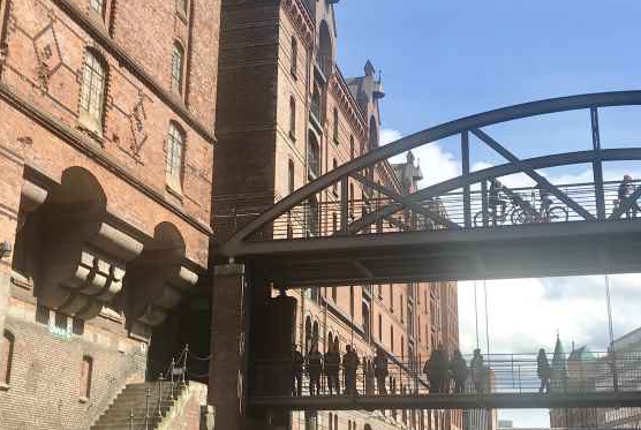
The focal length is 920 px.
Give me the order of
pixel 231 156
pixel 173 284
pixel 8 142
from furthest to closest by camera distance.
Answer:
pixel 231 156 > pixel 173 284 > pixel 8 142

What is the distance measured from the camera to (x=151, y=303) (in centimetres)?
2344

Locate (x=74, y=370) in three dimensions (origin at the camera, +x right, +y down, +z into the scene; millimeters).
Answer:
(-5381, 3405, 20378)

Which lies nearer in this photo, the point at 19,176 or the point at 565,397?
the point at 19,176

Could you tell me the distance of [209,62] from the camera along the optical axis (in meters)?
26.6

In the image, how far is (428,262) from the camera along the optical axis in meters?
24.2

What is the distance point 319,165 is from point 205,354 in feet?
38.4

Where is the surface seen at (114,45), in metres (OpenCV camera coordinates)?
(-4.70, -3.88, 21.17)

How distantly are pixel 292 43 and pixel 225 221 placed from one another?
7368 mm

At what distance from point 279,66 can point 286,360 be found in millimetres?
10766

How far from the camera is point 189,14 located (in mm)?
25871

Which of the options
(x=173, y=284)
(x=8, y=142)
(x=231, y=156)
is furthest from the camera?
(x=231, y=156)

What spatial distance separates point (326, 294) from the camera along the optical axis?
109 feet

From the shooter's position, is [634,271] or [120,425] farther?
[634,271]

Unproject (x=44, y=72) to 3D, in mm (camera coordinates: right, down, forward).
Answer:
(-5467, -2837, 18399)

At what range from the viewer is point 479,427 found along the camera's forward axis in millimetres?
78681

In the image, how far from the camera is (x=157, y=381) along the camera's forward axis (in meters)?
23.4

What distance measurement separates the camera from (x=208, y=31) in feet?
88.0

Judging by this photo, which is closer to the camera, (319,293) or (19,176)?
(19,176)

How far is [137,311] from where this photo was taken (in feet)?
76.3

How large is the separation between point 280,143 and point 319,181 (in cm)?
673

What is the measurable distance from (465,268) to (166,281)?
25.6 feet

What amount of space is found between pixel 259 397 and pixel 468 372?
5329 mm
